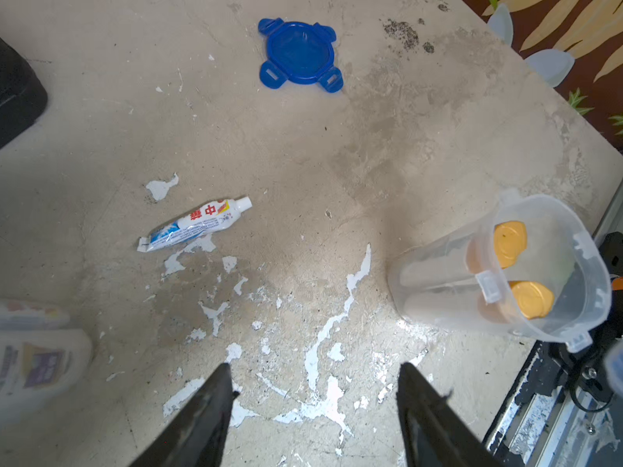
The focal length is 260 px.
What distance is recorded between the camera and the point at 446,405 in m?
0.073

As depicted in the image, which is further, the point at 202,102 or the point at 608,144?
the point at 608,144

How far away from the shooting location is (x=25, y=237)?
228 mm

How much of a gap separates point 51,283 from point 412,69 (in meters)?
0.464

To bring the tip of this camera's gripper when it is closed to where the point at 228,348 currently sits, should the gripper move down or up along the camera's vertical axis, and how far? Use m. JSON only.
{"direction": "down", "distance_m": 0.045}

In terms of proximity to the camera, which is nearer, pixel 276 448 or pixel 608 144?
pixel 276 448

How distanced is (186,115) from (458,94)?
361 millimetres

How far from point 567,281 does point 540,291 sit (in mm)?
24

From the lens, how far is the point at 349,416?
0.234 m

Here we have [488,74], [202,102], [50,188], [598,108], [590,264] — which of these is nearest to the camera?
[590,264]

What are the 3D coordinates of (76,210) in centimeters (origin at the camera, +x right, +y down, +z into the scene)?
(-21.3, -2.0, 24.1)

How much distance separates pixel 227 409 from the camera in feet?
0.300

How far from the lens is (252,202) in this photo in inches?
10.70

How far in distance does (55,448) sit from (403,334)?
0.292 meters

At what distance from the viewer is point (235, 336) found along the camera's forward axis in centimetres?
23.6

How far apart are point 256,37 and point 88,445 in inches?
16.27

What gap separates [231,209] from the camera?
0.250 metres

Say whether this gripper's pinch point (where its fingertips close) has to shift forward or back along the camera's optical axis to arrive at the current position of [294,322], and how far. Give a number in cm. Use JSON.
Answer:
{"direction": "forward", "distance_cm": 15.1}

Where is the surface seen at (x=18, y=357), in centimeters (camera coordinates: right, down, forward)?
(-16.3, 6.5, 14.9)

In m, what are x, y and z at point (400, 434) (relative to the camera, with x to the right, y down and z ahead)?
(0.081, 0.170, 0.238)

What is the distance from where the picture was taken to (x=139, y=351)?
22.0cm

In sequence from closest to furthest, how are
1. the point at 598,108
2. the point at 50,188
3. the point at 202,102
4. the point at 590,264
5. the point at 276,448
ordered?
the point at 590,264 → the point at 276,448 → the point at 50,188 → the point at 202,102 → the point at 598,108

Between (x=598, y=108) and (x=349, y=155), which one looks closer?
(x=349, y=155)

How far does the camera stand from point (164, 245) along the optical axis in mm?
231

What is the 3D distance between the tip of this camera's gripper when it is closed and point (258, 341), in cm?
15.6

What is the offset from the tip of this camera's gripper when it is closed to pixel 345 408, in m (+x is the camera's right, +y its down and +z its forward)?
(0.029, 0.097, 0.140)

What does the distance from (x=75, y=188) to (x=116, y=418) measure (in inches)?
7.49
